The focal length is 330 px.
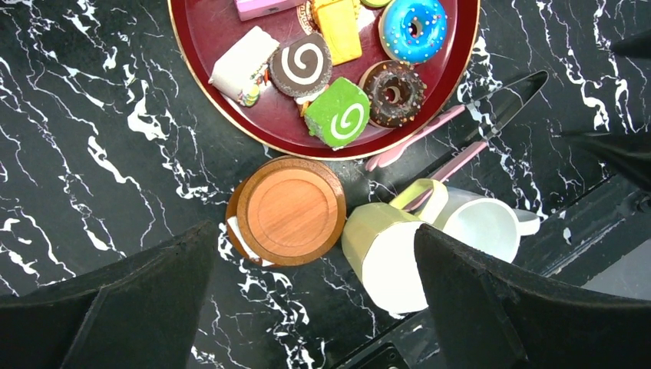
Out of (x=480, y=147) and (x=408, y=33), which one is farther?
(x=480, y=147)

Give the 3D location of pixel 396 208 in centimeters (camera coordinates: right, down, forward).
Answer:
(7.2, 2.0, 31.2)

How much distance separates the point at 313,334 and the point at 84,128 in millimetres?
332

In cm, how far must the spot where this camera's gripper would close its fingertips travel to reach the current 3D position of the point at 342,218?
18.9

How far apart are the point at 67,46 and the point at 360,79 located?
0.914ft

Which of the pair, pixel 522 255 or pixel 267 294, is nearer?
pixel 267 294

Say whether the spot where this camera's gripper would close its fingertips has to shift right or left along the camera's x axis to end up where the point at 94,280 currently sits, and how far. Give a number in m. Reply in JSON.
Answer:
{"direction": "left", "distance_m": 0.053}

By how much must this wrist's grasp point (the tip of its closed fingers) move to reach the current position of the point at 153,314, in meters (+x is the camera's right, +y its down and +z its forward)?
(-0.045, 0.018, -0.056)

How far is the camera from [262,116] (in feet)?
1.11

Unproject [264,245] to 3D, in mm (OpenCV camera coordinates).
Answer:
(-53, 56, 323)

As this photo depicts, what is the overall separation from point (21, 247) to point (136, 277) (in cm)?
34.4

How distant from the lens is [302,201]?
323mm

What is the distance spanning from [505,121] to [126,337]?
1.416 feet

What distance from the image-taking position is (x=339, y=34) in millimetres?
319

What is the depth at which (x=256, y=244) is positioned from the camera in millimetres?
324

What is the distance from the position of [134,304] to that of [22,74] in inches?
13.17

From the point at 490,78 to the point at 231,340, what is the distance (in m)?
0.43

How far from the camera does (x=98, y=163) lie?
322mm

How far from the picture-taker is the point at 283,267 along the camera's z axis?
1.239ft

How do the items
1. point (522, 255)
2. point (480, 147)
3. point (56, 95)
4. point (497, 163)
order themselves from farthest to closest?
point (522, 255) > point (497, 163) > point (480, 147) > point (56, 95)

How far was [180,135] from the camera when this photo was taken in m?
0.33

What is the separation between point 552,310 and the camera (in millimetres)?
61

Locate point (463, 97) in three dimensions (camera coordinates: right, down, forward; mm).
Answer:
(166, -104, 380)

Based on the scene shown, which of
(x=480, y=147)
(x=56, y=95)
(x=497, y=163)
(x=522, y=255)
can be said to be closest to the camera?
(x=56, y=95)

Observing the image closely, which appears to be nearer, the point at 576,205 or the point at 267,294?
the point at 267,294

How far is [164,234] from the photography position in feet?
1.14

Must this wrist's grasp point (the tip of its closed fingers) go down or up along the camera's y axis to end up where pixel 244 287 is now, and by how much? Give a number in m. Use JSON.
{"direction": "down", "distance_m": 0.094}
